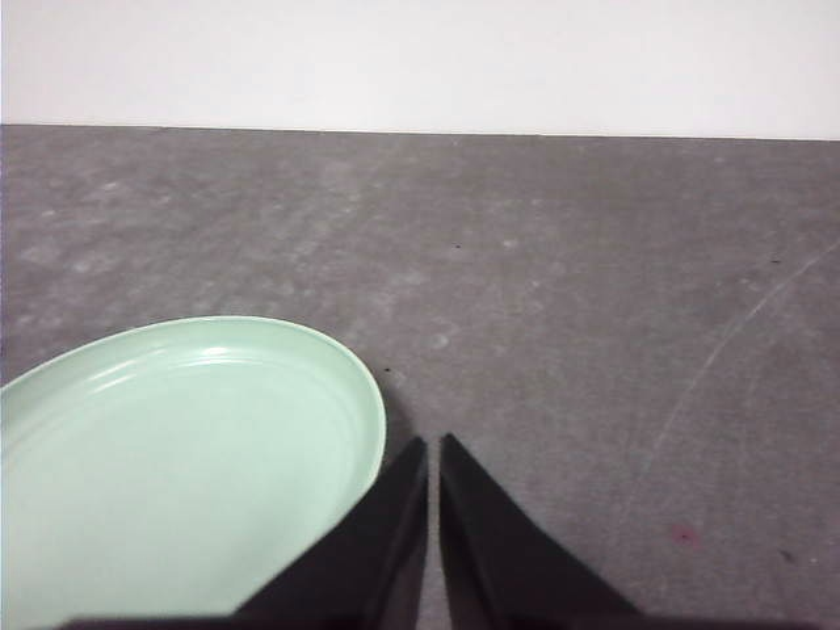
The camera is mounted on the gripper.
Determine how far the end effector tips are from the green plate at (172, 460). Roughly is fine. 21 centimeters.
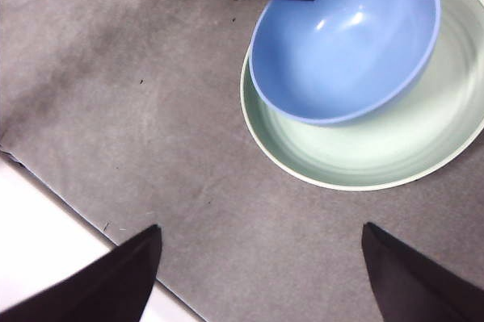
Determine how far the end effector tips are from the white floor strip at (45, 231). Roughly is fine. 35 centimeters.
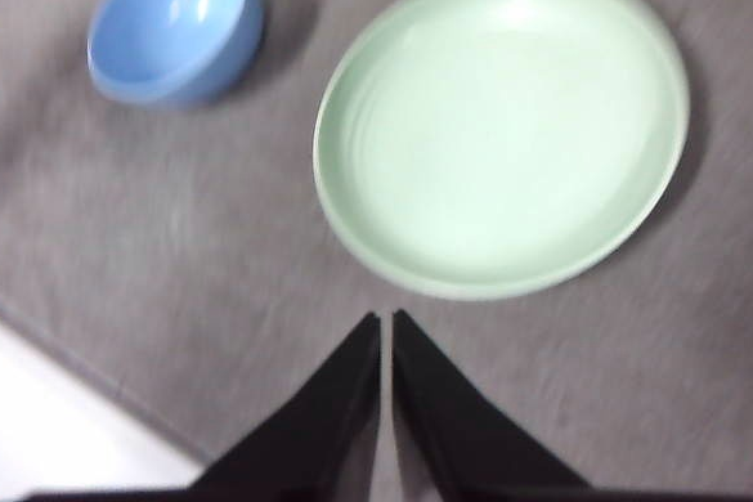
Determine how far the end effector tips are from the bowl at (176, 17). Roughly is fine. 42 centimeters.
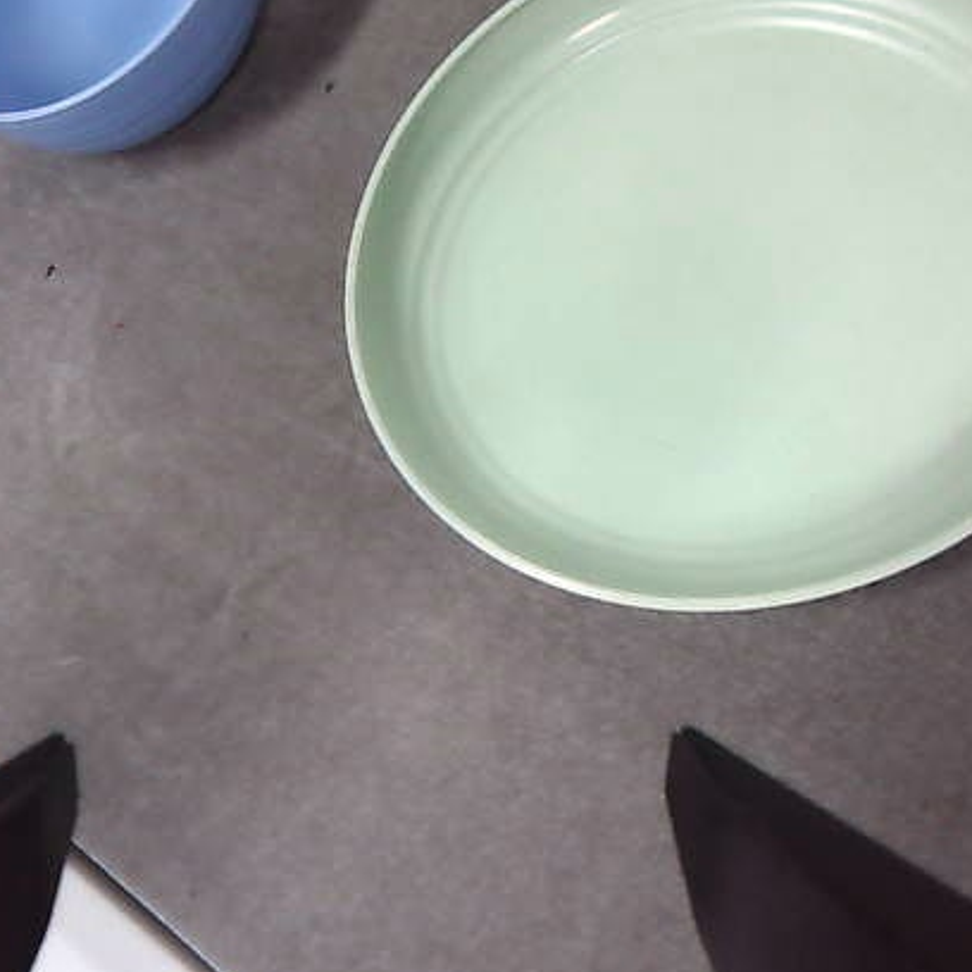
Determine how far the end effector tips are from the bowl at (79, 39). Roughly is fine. 38 centimeters.
